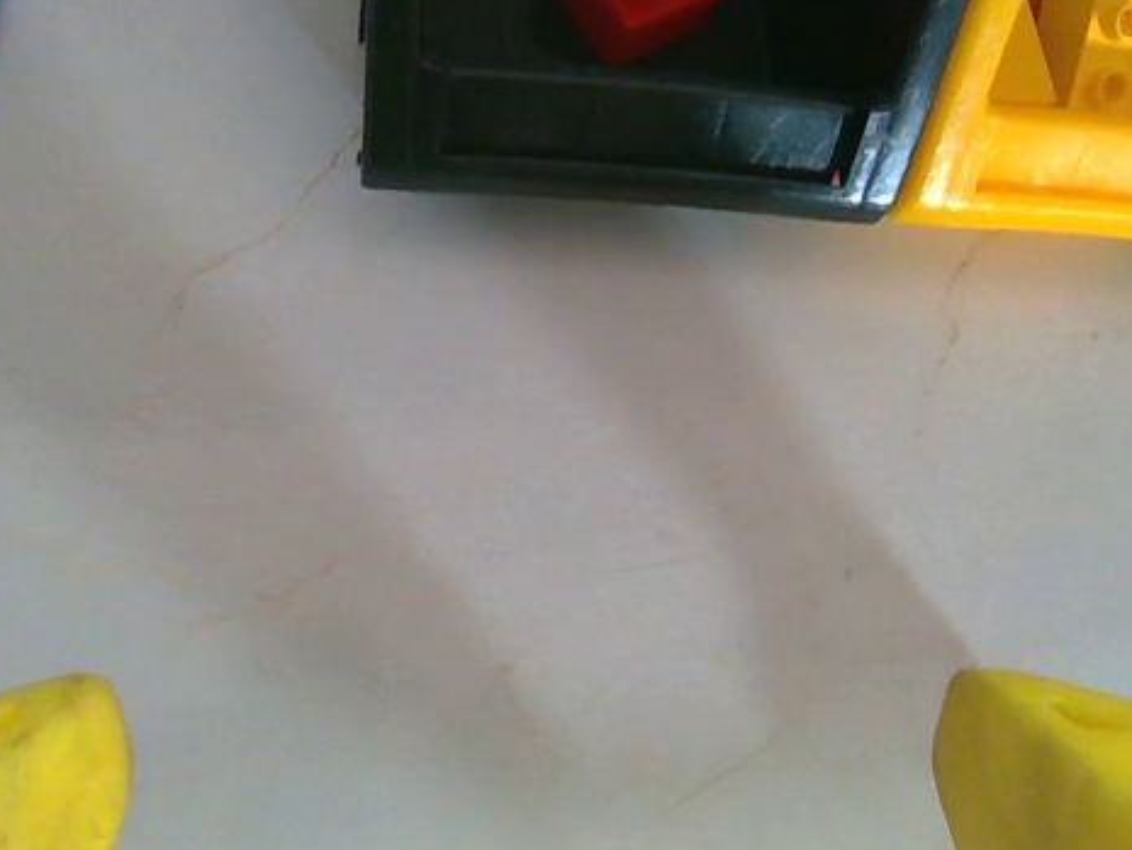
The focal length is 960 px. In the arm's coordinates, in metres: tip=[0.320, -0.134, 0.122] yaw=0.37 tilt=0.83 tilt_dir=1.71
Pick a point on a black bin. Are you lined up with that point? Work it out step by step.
Black bin: pixel (612, 159)
Where the gripper would land if it went straight down: (405, 724)
Gap right in the image ≈ 0.036 m
Gap up in the image ≈ 0.113 m
Image right, in the arm's axes = (cos(yaw), sin(yaw)) = (cos(0.37), sin(0.37)) = (0.932, 0.362)
Image up, in the arm's axes = (-sin(yaw), cos(yaw)) = (-0.362, 0.932)
Move = gap right × image right + gap up × image up = 0.036 × (0.932, 0.362) + 0.113 × (-0.362, 0.932) = (-0.007, 0.118) m
Target = tip + move = (0.320, -0.134) + (-0.007, 0.118) = (0.313, -0.016) m
Distance to move = √((-0.007)² + 0.118²) = 0.118 m
Lined up (within 0.02 m)? 0.118 ≥ 0.02, so no
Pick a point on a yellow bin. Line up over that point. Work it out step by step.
Yellow bin: pixel (1099, 176)
Where the gripper would land if it went straight down: (405, 724)
Gap right in the image ≈ 0.154 m
Gap up in the image ≈ 0.118 m
Image right, in the arm's axes = (cos(yaw), sin(yaw)) = (cos(0.37), sin(0.37)) = (0.932, 0.362)
Image up, in the arm's axes = (-sin(yaw), cos(yaw)) = (-0.362, 0.932)
Move = gap right × image right + gap up × image up = 0.154 × (0.932, 0.362) + 0.118 × (-0.362, 0.932) = (0.101, 0.166) m
Target = tip + move = (0.320, -0.134) + (0.101, 0.166) = (0.421, 0.032) m
Distance to move = √(0.101² + 0.166²) = 0.194 m
Lined up before the move (within 0.02 m)? 0.194 ≥ 0.02, so no
